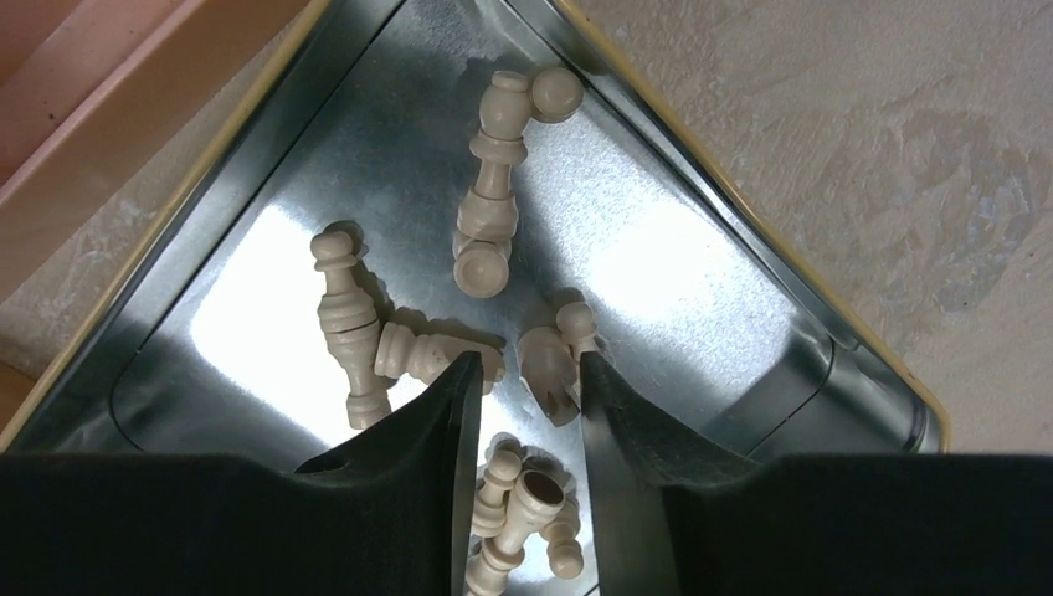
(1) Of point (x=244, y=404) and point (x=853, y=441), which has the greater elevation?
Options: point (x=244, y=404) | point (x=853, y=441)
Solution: point (x=853, y=441)
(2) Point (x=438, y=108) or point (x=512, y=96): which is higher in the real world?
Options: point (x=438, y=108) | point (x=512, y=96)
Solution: point (x=512, y=96)
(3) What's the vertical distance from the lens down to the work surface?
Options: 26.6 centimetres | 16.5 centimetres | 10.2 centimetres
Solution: 16.5 centimetres
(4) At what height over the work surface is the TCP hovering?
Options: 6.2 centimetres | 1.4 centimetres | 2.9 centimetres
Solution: 2.9 centimetres
